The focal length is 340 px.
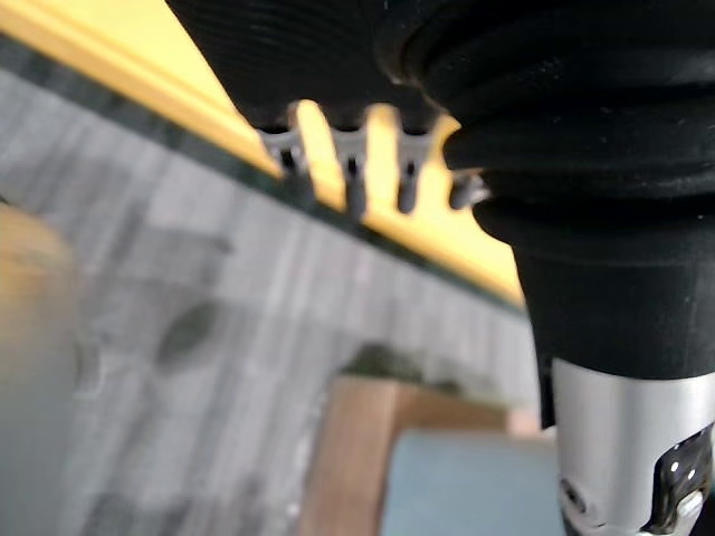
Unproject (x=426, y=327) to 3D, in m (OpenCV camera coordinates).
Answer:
(0.132, 0.111, 0.768)

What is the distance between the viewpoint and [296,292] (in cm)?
59.4

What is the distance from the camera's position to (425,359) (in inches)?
29.71

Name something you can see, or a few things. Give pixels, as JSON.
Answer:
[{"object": "blurred grey-blue bin", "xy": [457, 491]}]

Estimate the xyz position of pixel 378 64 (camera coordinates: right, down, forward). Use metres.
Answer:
(0.002, -0.048, 0.075)

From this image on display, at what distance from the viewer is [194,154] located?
52.5cm

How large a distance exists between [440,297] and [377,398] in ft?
1.194

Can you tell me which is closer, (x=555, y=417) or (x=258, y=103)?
(x=555, y=417)

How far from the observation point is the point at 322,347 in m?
0.607

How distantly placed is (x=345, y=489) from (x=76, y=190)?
549 millimetres

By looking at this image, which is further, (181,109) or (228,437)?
(228,437)

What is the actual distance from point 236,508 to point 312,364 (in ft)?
0.743

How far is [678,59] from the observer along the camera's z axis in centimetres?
4.1

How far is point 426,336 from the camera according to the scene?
764 mm

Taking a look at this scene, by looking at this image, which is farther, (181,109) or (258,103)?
(181,109)

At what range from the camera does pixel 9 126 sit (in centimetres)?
39.9

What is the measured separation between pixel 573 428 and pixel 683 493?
0.017m

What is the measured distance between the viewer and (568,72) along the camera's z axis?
0.154ft
